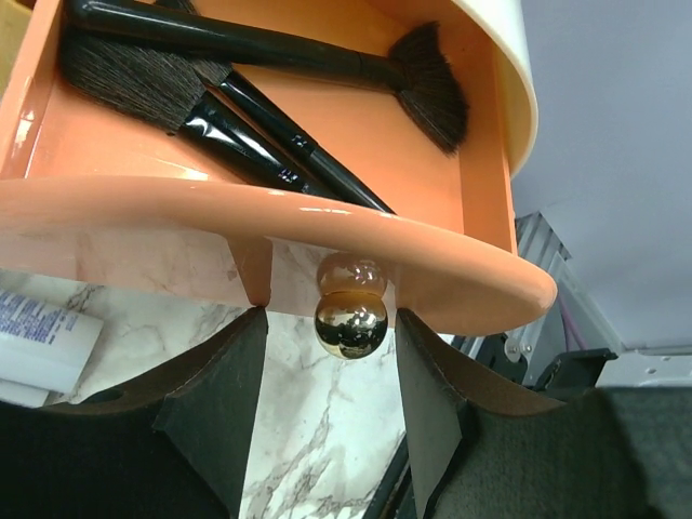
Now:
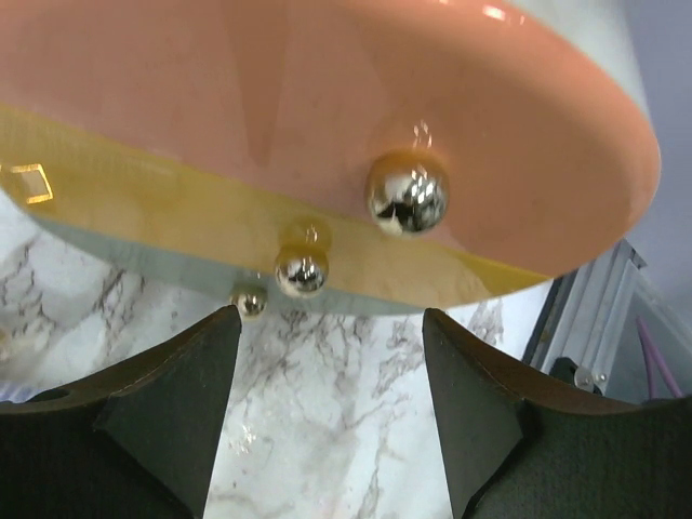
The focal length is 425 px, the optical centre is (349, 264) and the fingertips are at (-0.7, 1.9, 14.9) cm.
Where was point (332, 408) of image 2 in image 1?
[291, 349]
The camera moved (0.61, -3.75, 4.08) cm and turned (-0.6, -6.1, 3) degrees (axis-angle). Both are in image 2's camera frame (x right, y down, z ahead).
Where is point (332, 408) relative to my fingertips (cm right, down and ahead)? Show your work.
Same point in image 1: (291, 349)
Lens distortion: small
Corrected for the turn = (291, 349) rotated by (0.6, 6.1, -3) degrees = (341, 345)
Shift in y = 345 - 408 = -63 px
Pixels from centre = 345 - 264 = 81 px
Depth = (focal length * move down - pixels from centre * move ahead) / shift = (425 * (-3.75) - 81 * 4.08) / (-63) = (-1593.75 - 330.48) / (-63) = -1924.23 / (-63) = 30.5 cm
Right of the camera = (x - centre x) * depth / focal length = (332 - 349) * 30.5 / 425 = -1.2 cm
Down from the camera = (y - centre y) * depth / focal length = (408 - 264) * 30.5 / 425 = 10.3 cm
From the fingertips = (right, down, depth) - fingertips = (-1.2, 10.3, 30.5) - (-0.7, 1.9, 14.9) = (-0.5, 8.4, 15.6) cm
Between the fingers? no
